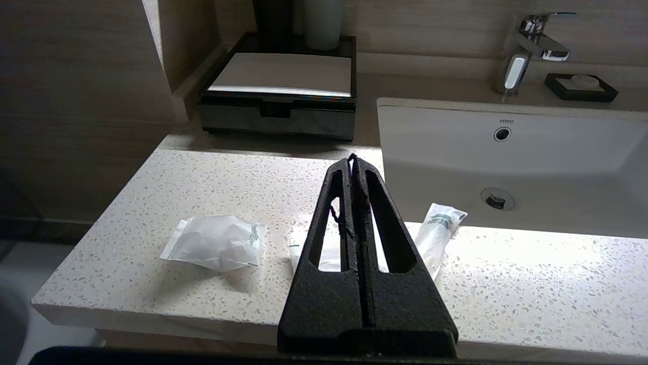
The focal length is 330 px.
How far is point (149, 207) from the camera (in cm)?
39.0
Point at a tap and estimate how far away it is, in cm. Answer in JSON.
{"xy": [527, 45], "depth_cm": 53.9}
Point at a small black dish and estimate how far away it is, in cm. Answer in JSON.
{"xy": [581, 85], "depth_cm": 60.7}
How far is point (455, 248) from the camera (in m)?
0.34
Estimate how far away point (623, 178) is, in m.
0.59
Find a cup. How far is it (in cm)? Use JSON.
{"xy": [324, 22], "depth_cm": 56.5}
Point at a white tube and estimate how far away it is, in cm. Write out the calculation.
Position in the image: (436, 234)
Edge pixels: (418, 230), (446, 244)
Span in pixels = √((446 − 418)² + (244 − 230)²) = 31 px
Real span ≈ 3.1 cm
Distance = focal length × real span ÷ span in pixels = 330 × 3.1 ÷ 31 = 33.0 cm
